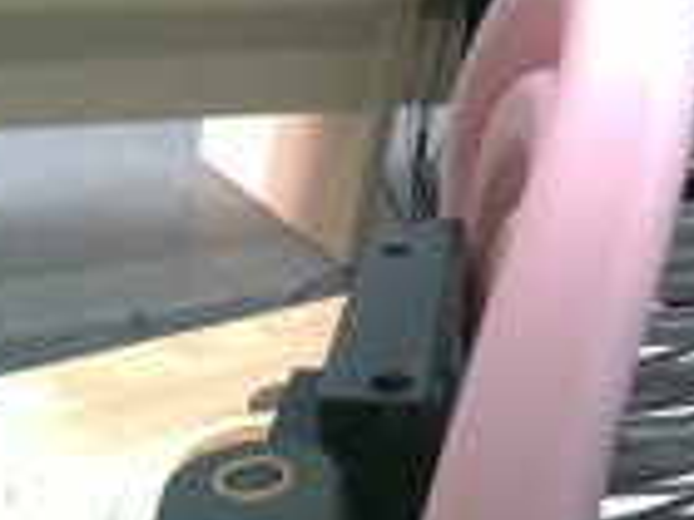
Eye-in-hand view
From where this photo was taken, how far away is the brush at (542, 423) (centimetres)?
6.4 centimetres.
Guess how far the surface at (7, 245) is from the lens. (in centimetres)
201.9 centimetres.
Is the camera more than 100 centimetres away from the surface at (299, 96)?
Yep.
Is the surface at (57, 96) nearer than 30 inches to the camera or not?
Nope.
